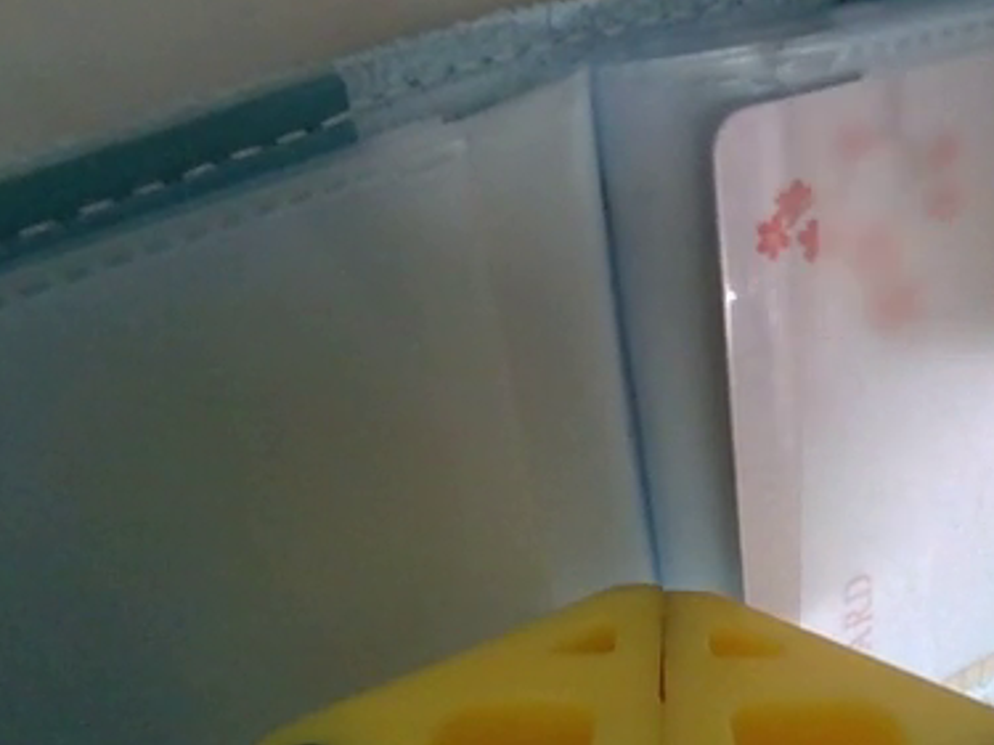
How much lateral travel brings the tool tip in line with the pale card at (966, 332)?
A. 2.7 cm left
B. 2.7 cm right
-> B
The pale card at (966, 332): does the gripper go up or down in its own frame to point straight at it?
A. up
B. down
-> A
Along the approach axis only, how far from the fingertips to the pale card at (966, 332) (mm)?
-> 12 mm
